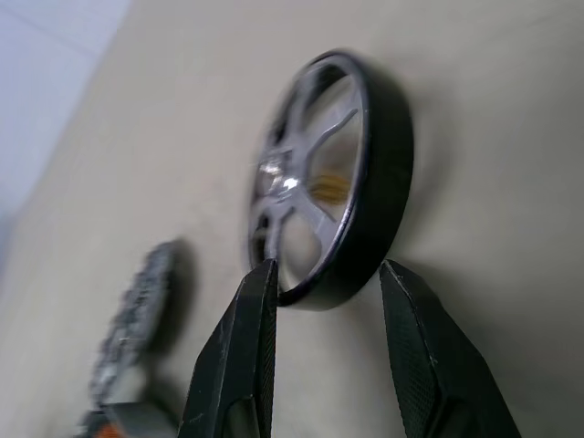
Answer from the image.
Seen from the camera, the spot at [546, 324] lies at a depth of 7.4 centimeters.
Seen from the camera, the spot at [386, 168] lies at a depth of 8.6 centimeters.
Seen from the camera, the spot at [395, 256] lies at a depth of 10.2 centimeters.
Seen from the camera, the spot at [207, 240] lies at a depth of 18.1 centimeters.
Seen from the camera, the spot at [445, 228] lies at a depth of 9.3 centimeters.
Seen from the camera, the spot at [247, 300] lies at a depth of 7.8 centimeters.
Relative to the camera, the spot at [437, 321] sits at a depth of 7.2 centimeters.
